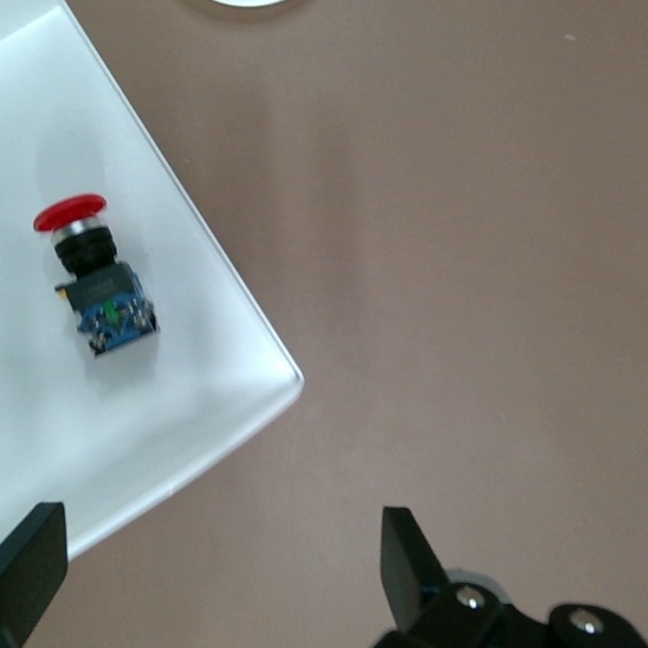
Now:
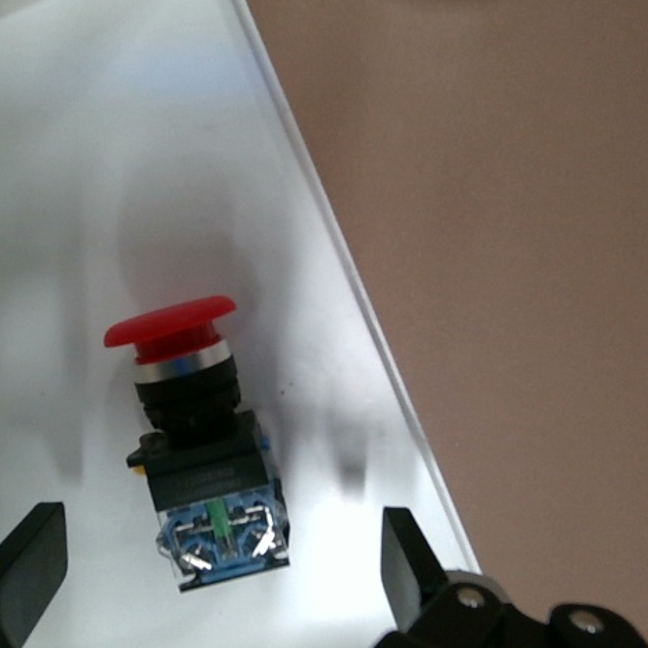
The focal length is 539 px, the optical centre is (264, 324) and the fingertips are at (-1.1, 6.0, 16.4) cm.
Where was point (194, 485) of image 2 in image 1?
[92, 292]
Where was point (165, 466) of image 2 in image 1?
[75, 286]
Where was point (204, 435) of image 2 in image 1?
[95, 267]
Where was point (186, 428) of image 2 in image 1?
[83, 263]
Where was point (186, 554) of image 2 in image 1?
[95, 336]
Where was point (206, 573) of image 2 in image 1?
[107, 344]
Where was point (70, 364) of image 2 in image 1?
[18, 255]
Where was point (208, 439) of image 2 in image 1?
[96, 267]
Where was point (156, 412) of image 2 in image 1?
[66, 258]
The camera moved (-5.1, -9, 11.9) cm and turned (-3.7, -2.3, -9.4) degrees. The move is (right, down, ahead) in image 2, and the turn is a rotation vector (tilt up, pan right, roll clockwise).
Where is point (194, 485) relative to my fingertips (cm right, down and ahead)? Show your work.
Same point in image 1: (92, 292)
Lens distortion: small
Corrected for the turn = (92, 292) rotated by (3.7, 2.3, 9.4) degrees = (125, 232)
Disparity in y = 232 - 485 = -253 px
Pixels from centre = 232 - 324 = -92 px
Depth = (focal length · move down - pixels from centre · move ahead) / disparity = (539 · (-9) - (-92) · 11.9) / (-253) = (-4851 - (-1094.8)) / (-253) = -3756.2 / (-253) = 14.8 cm
Right of the camera = (x - centre x) · depth / focal length = (194 - 264) · 14.8 / 539 = -1.9 cm
Down from the camera = (y - centre y) · depth / focal length = (485 - 324) · 14.8 / 539 = 4.4 cm
From the fingertips = (right, down, depth) - fingertips = (-1.9, 4.4, 14.8) - (-1.1, 6.0, 16.4) = (-0.8, -1.6, -1.6) cm
Would closing now pinch that exact spot? maybe
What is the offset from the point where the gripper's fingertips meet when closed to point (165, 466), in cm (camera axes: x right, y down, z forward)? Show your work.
Same point in image 1: (75, 286)
Lens distortion: small
Corrected for the turn = (75, 286) rotated by (3.7, 2.3, 9.4) degrees = (109, 223)
Disparity in y = 223 - 466 = -243 px
Pixels from centre = 223 - 324 = -101 px
Depth = (focal length · move down - pixels from centre · move ahead) / disparity = (539 · (-9) - (-101) · 11.9) / (-243) = (-4851 - (-1201.9)) / (-243) = -3649.1 / (-243) = 15.0 cm
Right of the camera = (x - centre x) · depth / focal length = (165 - 264) · 15.0 / 539 = -2.8 cm
Down from the camera = (y - centre y) · depth / focal length = (466 - 324) · 15.0 / 539 = 4.0 cm
From the fingertips = (right, down, depth) - fingertips = (-2.8, 4.0, 15.0) - (-1.1, 6.0, 16.4) = (-1.7, -2.0, -1.4) cm
Would closing now pinch that exact spot? no
